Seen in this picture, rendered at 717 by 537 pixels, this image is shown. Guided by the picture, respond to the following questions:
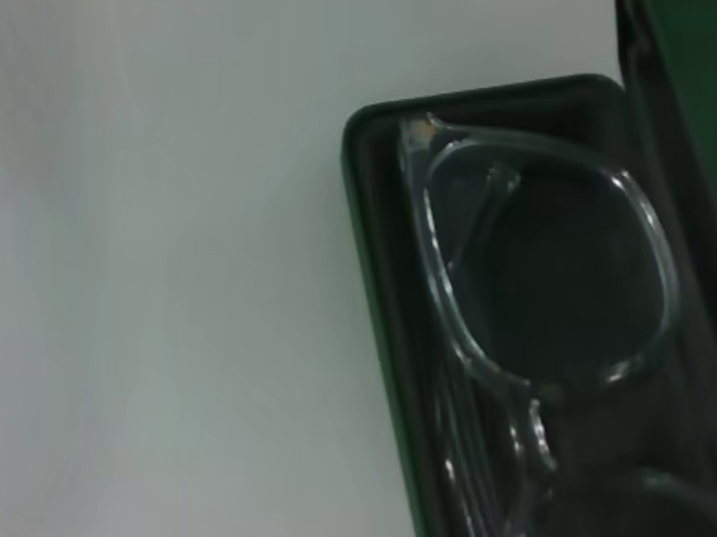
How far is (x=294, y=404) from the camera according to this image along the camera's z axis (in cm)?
23.9

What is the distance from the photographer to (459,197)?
0.782 ft

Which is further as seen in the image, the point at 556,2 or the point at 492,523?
the point at 556,2

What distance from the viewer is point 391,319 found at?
228mm

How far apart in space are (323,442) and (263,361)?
0.022m

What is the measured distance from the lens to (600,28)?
0.273 m

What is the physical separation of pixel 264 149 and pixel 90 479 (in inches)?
3.36

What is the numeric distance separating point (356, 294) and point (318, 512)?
0.050 meters

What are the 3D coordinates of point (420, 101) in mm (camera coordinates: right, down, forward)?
(14, -37, 251)

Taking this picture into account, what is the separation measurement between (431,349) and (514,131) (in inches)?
2.13

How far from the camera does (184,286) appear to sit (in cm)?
24.7

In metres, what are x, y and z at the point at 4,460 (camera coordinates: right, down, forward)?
(-0.074, 0.040, 0.231)

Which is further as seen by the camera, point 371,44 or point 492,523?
point 371,44

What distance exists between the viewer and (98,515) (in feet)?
0.748

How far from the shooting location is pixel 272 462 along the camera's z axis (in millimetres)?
234

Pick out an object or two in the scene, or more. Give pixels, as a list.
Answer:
- clear glasses [532,427]

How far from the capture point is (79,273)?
0.247m
